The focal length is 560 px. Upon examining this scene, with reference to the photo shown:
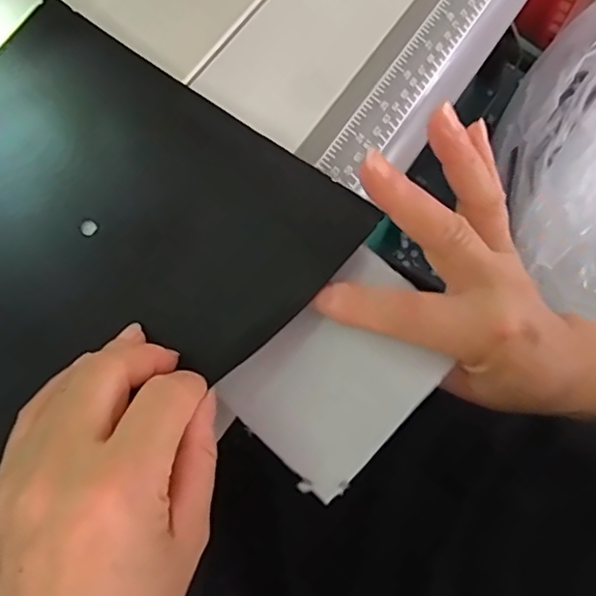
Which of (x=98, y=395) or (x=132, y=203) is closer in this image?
(x=98, y=395)

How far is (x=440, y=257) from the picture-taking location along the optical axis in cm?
23.3

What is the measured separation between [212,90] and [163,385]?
0.579ft

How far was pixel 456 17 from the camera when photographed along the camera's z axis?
33.9 cm

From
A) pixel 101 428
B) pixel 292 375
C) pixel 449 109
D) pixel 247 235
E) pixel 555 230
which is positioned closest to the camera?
pixel 101 428

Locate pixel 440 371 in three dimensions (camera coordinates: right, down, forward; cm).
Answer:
(6.1, 3.1, 24.3)

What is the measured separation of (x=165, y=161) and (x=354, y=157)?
0.332ft

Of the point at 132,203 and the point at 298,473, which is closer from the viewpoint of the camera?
the point at 298,473

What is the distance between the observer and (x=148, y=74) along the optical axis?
12.20 inches

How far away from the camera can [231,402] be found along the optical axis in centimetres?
25.3

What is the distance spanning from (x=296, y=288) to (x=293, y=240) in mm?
27

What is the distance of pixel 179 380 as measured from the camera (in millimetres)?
216

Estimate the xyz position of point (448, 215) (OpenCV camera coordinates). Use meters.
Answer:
(0.062, -0.034, 0.232)

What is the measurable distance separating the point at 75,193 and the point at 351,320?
15.6cm

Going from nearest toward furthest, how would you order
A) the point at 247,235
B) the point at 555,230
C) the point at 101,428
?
the point at 101,428, the point at 247,235, the point at 555,230

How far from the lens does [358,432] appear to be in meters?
0.237

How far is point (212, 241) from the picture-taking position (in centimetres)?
27.9

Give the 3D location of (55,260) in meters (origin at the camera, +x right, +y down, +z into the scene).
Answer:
(-0.118, -0.018, 0.274)

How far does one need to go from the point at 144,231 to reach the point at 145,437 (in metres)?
0.123

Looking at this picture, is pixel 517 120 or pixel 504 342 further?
pixel 517 120

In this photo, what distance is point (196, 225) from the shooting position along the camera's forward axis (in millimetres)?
282

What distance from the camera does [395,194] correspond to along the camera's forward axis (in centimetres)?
22.0

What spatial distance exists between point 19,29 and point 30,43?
0.037 feet
